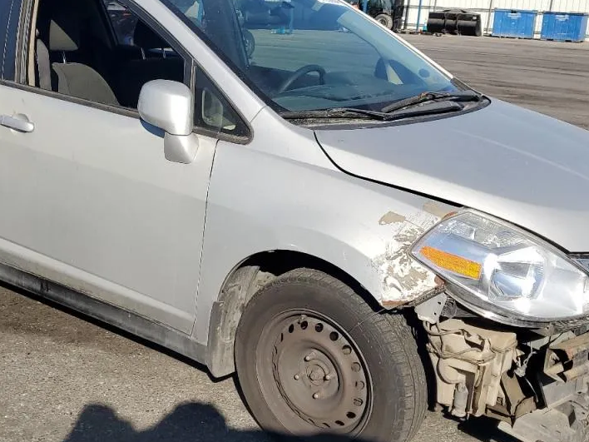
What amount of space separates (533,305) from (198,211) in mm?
1275

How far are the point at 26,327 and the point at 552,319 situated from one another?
106 inches

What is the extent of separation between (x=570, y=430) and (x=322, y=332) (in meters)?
0.90

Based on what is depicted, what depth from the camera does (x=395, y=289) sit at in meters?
2.75

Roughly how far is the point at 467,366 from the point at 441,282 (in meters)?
0.32

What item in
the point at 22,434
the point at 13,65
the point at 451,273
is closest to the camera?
the point at 451,273

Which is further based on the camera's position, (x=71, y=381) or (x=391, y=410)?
(x=71, y=381)

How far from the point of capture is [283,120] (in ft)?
10.3

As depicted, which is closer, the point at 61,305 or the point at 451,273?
the point at 451,273

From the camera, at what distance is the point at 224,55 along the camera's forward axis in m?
3.32

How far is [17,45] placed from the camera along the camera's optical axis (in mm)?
3875

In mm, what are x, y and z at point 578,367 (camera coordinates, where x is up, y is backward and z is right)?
(-488, -2849, 944)

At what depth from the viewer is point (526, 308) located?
2711 millimetres

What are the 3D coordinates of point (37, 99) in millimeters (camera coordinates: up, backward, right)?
(561, -3749, -1188)

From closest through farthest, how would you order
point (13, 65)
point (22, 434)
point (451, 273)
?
point (451, 273) < point (22, 434) < point (13, 65)

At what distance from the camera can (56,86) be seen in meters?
3.78

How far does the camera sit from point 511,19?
47804 mm

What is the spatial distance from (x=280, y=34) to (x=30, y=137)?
1307 millimetres

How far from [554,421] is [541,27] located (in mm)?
47490

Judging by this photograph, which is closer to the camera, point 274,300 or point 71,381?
point 274,300

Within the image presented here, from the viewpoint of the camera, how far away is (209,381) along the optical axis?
3806 mm

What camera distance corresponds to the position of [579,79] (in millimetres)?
21045

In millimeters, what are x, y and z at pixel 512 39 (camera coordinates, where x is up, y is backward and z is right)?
(9940, -46471, 11904)
